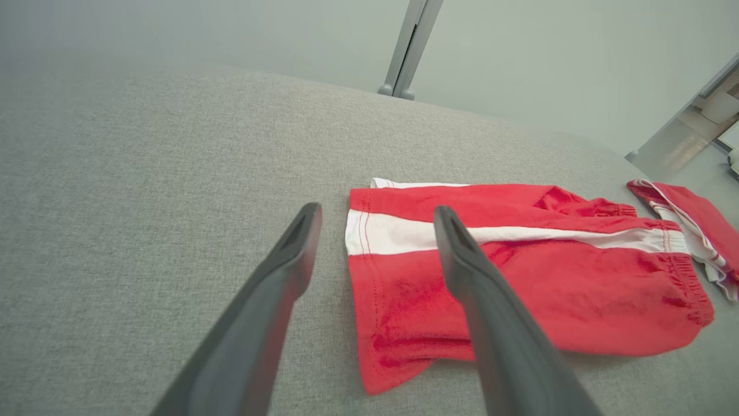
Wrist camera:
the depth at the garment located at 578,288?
The depth is 7.8 inches.
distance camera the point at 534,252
About 8.6 inches from the camera.
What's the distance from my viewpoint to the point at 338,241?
The point at 338,241 sits about 8.6 inches away.
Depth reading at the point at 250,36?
25.6 inches from the camera.
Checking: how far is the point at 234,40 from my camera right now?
25.6 inches.
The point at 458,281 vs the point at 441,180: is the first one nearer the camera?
yes
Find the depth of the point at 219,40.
About 25.4 inches.
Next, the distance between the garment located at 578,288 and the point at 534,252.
I'd say 1.5 inches.
